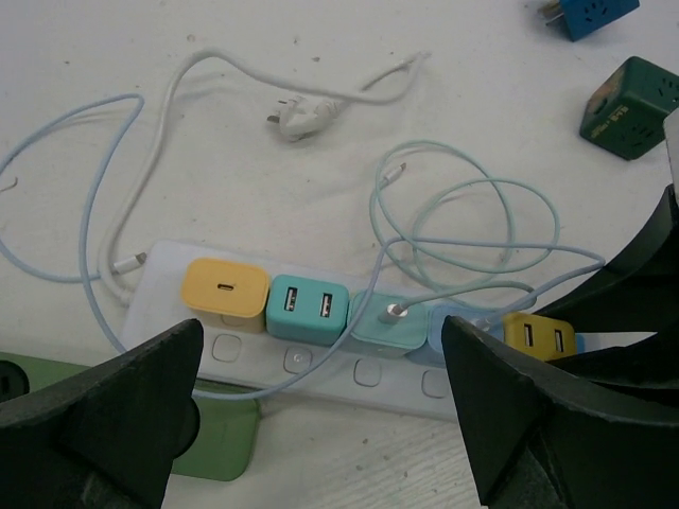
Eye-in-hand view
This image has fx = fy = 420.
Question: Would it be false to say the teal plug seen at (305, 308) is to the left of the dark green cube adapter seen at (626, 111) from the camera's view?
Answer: no

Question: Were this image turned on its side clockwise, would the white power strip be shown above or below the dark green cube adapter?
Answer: above

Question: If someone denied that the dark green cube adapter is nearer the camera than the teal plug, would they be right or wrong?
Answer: right

